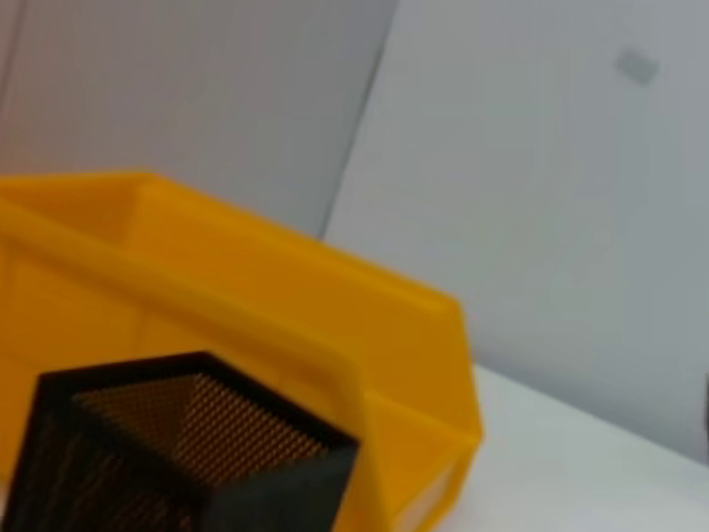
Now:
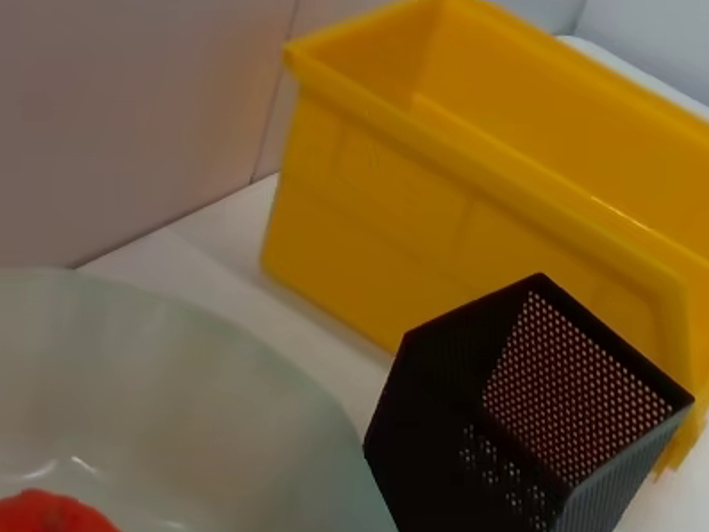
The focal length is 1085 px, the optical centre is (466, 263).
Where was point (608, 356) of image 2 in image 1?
[276, 421]
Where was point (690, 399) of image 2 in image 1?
[348, 442]
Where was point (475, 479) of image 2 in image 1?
[117, 521]
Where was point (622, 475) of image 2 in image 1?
[285, 517]
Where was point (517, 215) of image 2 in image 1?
[190, 320]
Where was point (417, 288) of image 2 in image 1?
hidden
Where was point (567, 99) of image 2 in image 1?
[262, 265]
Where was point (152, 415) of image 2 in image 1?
out of view
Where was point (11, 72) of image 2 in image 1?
out of view
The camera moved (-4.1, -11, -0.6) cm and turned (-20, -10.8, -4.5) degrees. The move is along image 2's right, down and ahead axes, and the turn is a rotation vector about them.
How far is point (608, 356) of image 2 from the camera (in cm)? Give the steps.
Same point in image 1: (276, 421)
Lens distortion: small
Without the rotation = (276, 421) rotated by (20, 10.8, 4.5) degrees = (487, 30)
Disparity in y = 30 - 356 = -326 px
Pixels from centre = 30 - 263 = -233 px
Depth = (focal length × move down - pixels from centre × move ahead) / disparity = (1085 × (-11) - (-233) × (-0.6)) / (-326) = (-11935 - 139.8) / (-326) = -12074.8 / (-326) = 37.0 cm
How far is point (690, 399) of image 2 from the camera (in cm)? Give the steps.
Same point in image 1: (348, 442)
Lens distortion: small
Without the rotation = (348, 442) rotated by (20, 10.8, 4.5) degrees = (556, 57)
Disparity in y = 57 - 399 = -342 px
Pixels from centre = 57 - 263 = -206 px
Depth = (focal length × move down - pixels from centre × move ahead) / disparity = (1085 × (-11) - (-206) × (-0.6)) / (-342) = (-11935 - 123.6) / (-342) = -12058.6 / (-342) = 35.3 cm
